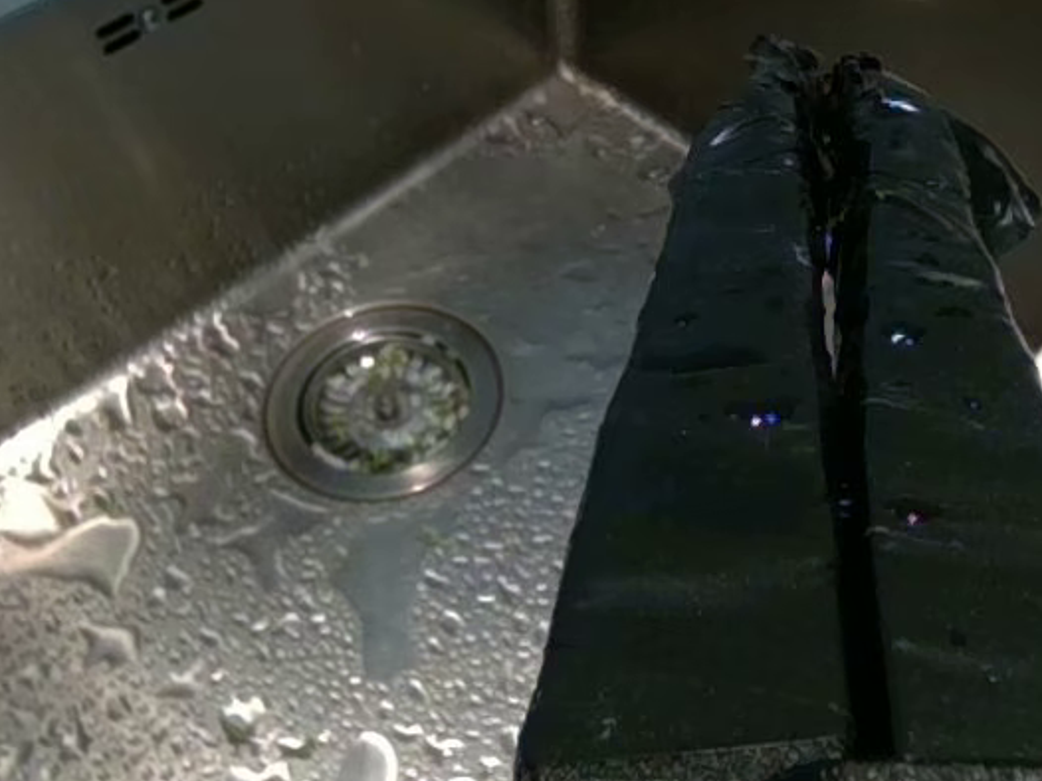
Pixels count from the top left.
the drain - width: 113 millimeters
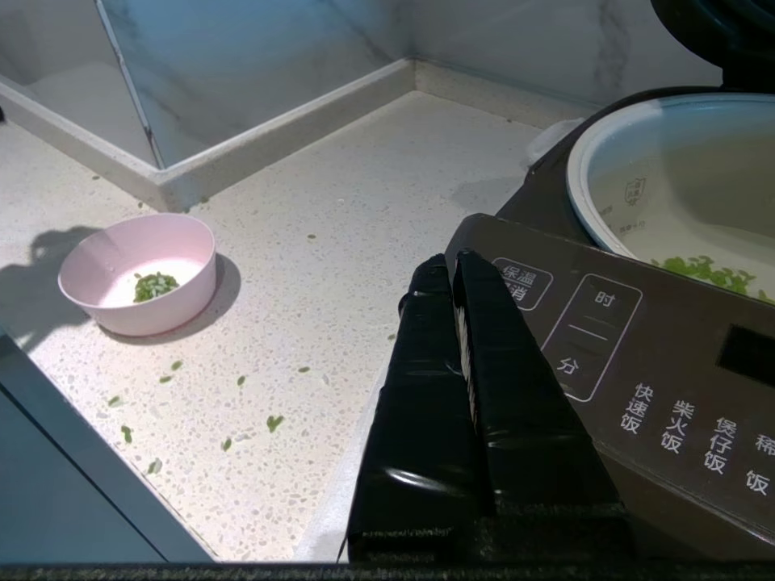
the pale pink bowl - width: 117 millimeters
